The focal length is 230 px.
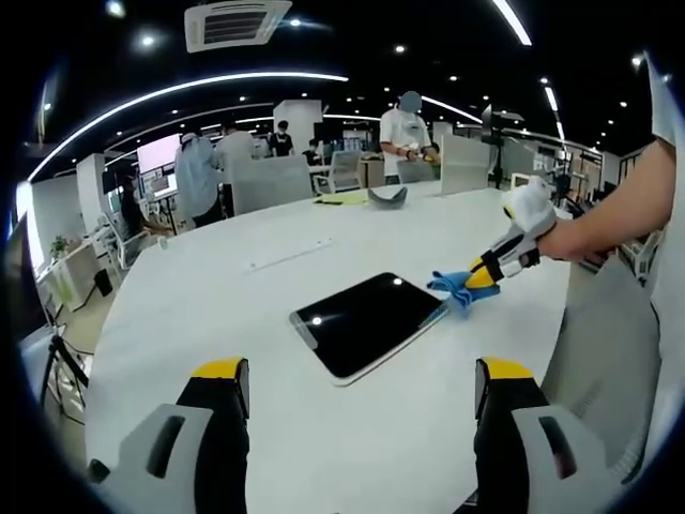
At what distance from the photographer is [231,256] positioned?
23.00 inches

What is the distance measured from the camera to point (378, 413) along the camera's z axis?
215 mm

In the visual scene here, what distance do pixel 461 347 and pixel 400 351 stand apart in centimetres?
9.3

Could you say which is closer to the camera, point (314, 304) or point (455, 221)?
point (314, 304)

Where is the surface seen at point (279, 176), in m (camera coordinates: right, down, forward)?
(-0.435, -0.483, 1.170)

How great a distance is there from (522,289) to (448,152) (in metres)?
0.99

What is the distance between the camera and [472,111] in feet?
14.85

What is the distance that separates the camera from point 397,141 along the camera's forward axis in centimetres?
162.0

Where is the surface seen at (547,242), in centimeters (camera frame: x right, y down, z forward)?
(26.9, -2.7, 23.5)

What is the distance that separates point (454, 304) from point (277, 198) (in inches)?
43.41

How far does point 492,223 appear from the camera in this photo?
77.4 cm

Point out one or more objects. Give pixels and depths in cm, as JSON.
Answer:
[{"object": "table", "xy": [214, 311], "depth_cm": 37.4}]

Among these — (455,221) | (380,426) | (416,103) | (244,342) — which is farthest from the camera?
(416,103)

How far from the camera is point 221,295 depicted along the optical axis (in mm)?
421

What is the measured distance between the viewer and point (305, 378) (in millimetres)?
260

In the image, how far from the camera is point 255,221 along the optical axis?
2.872 feet

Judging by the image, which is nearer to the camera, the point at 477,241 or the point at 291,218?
the point at 477,241

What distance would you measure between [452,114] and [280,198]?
5.95 m
